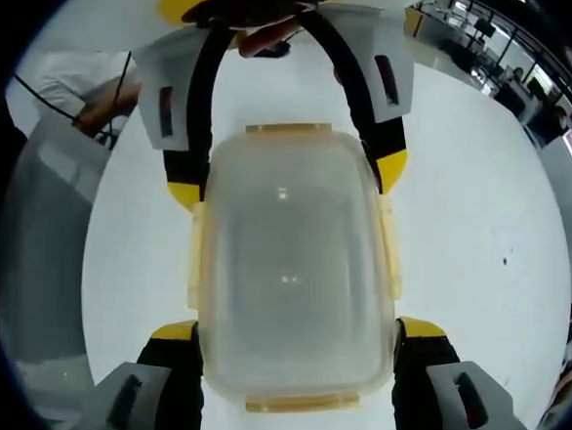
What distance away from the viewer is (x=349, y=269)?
0.144 metres

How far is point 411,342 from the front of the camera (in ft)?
0.226

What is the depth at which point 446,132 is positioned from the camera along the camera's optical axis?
0.243 metres

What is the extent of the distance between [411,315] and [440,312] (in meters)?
0.039

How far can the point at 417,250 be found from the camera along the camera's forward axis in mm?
174

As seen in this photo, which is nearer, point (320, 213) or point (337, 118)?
point (320, 213)

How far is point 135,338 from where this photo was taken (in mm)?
145

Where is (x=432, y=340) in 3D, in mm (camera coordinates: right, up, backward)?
(68, -58, -65)

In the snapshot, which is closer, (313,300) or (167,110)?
(167,110)

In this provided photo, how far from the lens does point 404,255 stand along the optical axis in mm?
173

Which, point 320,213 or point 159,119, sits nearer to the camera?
point 159,119

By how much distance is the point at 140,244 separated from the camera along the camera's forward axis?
183 mm

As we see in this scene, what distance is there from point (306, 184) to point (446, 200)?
7.09 inches

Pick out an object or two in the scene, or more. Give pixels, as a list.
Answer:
- side latches [391,247]
- container [291,267]

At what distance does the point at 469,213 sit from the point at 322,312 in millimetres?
229

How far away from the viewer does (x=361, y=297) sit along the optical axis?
0.446ft

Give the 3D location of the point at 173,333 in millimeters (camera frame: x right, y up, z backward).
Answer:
(-55, -55, -76)

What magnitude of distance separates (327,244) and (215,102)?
25.8 centimetres
